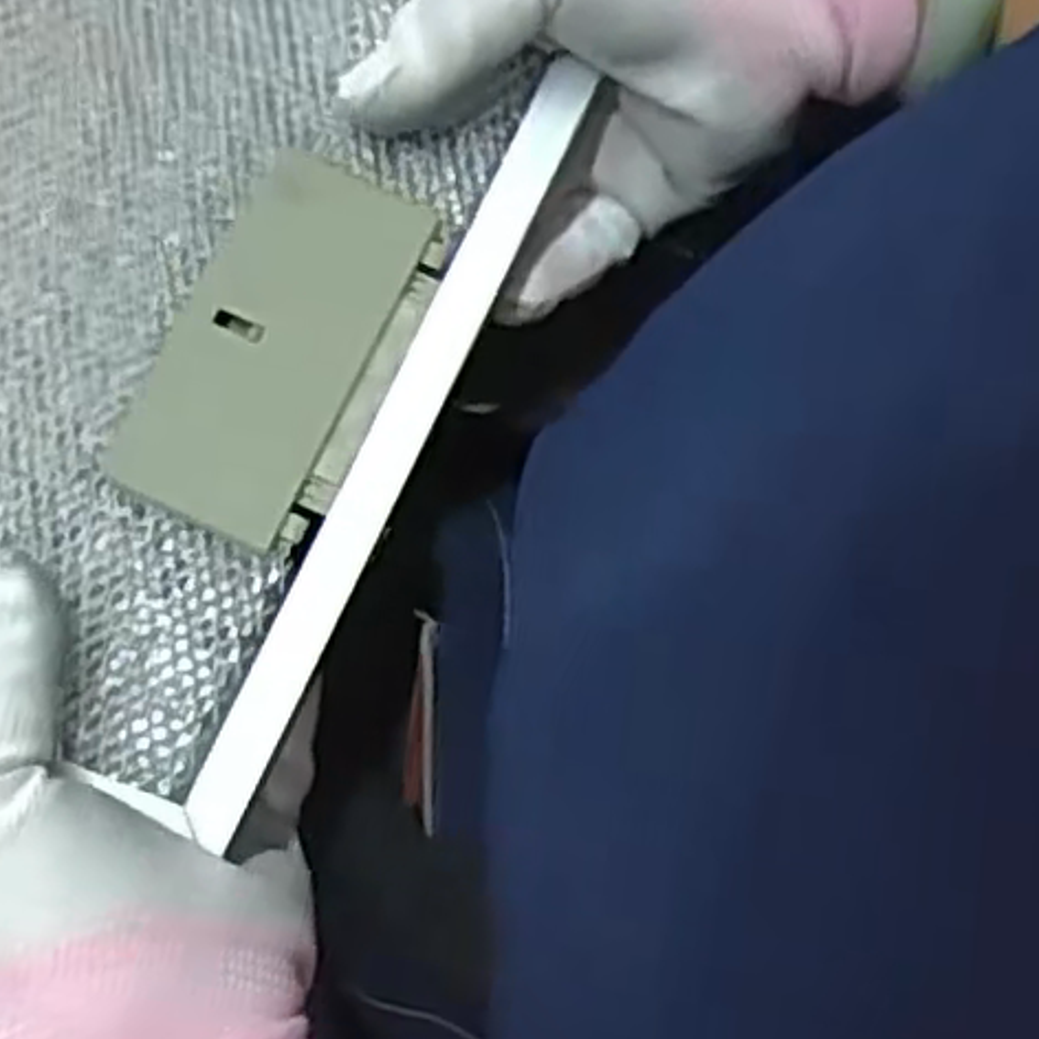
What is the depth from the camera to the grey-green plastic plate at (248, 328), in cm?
29.4
